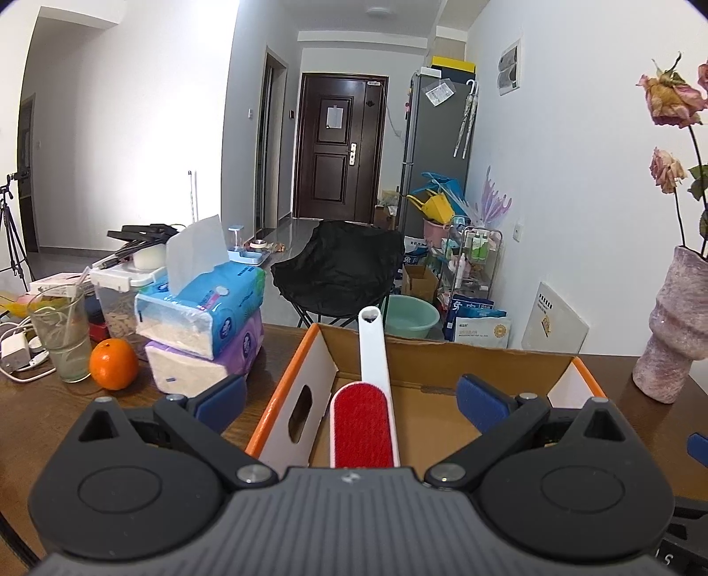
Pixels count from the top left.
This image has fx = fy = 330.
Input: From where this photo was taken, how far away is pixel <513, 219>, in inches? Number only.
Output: 65.0
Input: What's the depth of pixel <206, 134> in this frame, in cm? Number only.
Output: 216.1
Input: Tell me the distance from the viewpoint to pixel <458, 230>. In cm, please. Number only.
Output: 193.1
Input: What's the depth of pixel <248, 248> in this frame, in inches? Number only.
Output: 108.6
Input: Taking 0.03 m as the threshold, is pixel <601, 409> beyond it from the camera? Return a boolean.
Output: True
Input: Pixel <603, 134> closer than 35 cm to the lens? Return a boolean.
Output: False
